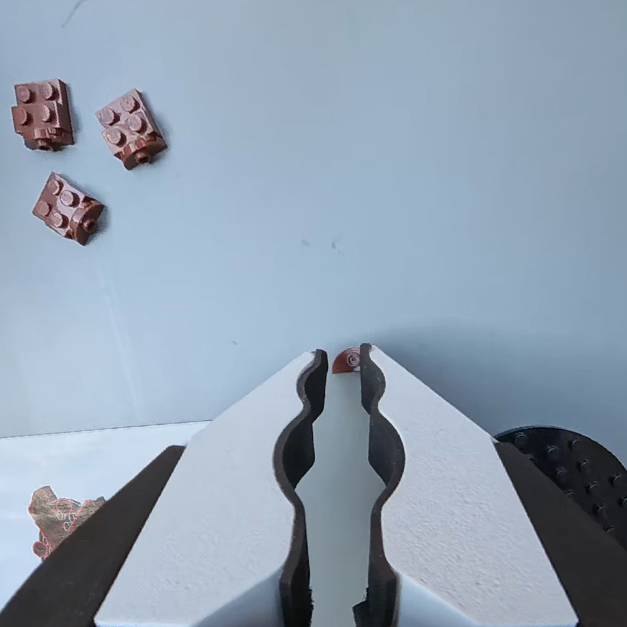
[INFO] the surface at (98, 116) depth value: 0.177 metres
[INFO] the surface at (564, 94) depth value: 0.155 metres
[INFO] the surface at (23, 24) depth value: 0.186 metres
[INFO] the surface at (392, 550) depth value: 0.068 metres
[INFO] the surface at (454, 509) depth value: 0.075 metres
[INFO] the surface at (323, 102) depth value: 0.168 metres
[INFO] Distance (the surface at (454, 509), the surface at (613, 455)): 0.104 metres
